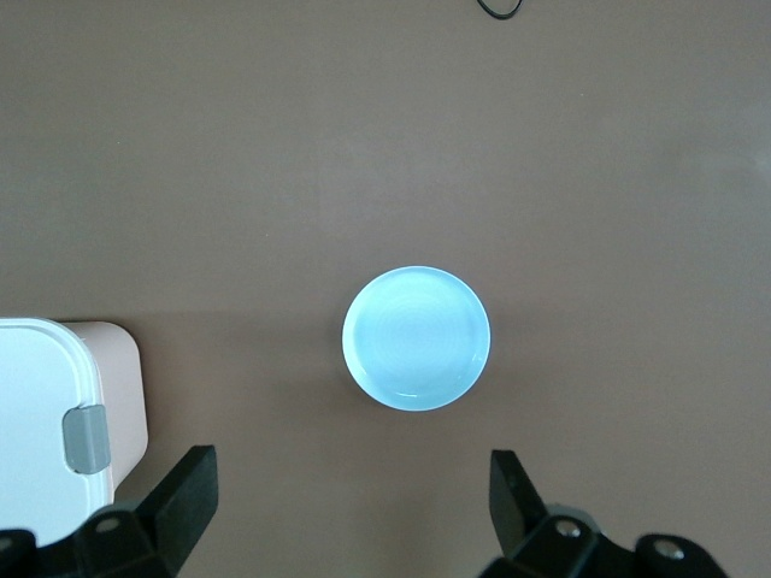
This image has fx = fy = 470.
Tell me if the fingertips are on the left or right side of the white lidded box at (37, 408) as seen in the image.
right
To bring the white lidded box at (37, 408) to the light blue plate at (416, 337), should the robot move it toward the left or the right side of the image?
right
